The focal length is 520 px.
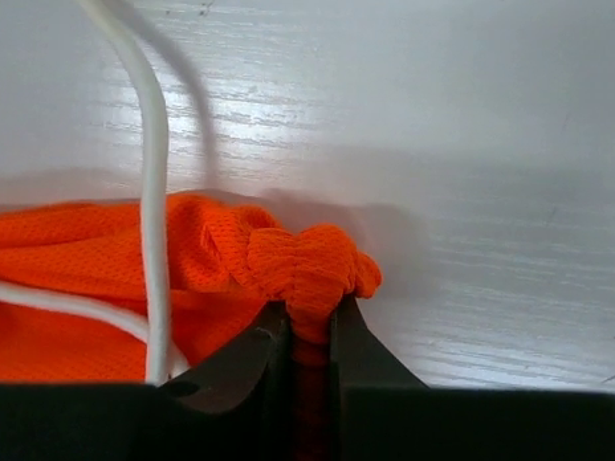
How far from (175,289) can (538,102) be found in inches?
4.54

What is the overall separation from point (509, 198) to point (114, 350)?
123 millimetres

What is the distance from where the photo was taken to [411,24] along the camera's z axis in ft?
0.454

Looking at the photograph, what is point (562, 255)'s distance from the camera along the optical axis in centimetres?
14.9

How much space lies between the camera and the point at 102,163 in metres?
0.157

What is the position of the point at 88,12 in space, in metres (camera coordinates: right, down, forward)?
(-0.060, -0.060, 0.145)

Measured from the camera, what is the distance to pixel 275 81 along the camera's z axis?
5.74 inches

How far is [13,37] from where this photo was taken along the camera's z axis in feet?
0.494

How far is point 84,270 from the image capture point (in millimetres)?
150

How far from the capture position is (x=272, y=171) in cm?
15.2

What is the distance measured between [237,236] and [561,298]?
3.82 inches

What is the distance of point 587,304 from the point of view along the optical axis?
151 mm

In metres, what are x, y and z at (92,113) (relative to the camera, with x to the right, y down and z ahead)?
(-0.062, -0.034, 0.153)

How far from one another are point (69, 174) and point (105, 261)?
0.101ft

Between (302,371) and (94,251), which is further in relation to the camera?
(94,251)

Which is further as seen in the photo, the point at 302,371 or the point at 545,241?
the point at 545,241

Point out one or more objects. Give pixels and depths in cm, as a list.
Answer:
- shorts (312, 270): 13.2 cm
- drawstring (146, 178): 14.3 cm

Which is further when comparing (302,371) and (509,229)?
(509,229)
